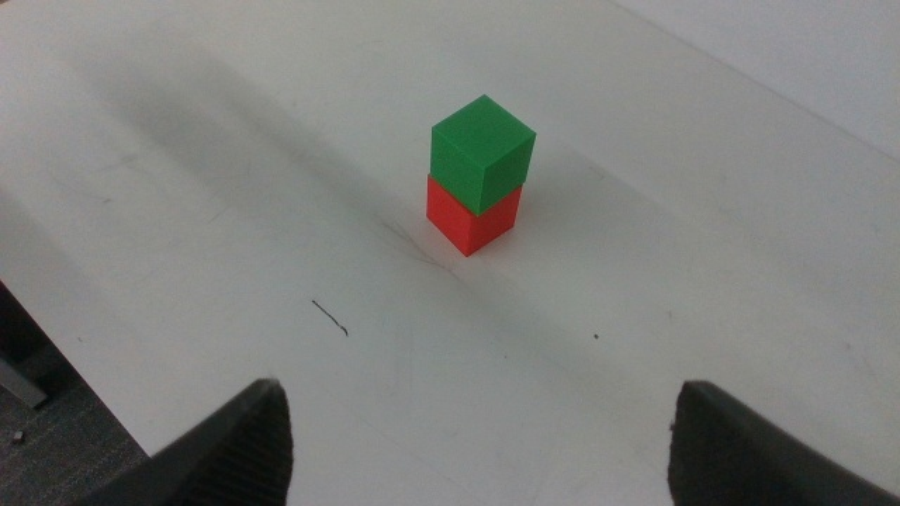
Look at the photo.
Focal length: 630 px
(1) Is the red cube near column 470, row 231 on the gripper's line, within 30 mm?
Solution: nope
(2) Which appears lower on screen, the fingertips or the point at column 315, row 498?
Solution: the point at column 315, row 498
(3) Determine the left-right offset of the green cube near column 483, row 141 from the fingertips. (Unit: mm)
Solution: right by 15 mm
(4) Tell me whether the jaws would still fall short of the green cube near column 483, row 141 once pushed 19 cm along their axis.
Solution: yep
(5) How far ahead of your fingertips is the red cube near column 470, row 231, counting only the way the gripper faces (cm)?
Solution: approx. 33.7 cm
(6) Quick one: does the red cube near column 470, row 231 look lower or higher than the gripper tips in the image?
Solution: higher
